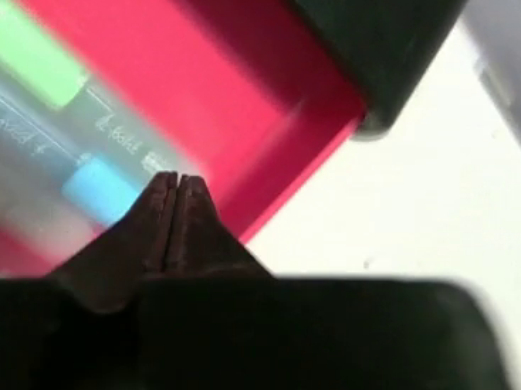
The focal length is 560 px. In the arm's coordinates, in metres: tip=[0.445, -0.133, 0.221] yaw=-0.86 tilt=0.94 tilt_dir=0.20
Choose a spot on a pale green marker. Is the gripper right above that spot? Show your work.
Pale green marker: at (0, 27)
Where the gripper would land: (70, 149)
Gap right in the image ≈ -0.025 m
Gap up in the image ≈ 0.046 m
Image right, in the arm's axes = (cos(yaw), sin(yaw)) = (cos(-0.86), sin(-0.86)) = (0.652, -0.758)
Image up, in the arm's axes = (-sin(yaw), cos(yaw)) = (0.758, 0.652)
Move = gap right × image right + gap up × image up = -0.025 × (0.652, -0.758) + 0.046 × (0.758, 0.652) = (0.019, 0.049) m
Goal = tip + move = (0.445, -0.133) + (0.019, 0.049) = (0.464, -0.084) m
Length of the move = √(0.019² + 0.049²) = 0.053 m
Lined up (within 0.02 m)? 0.053 ≥ 0.02, so no
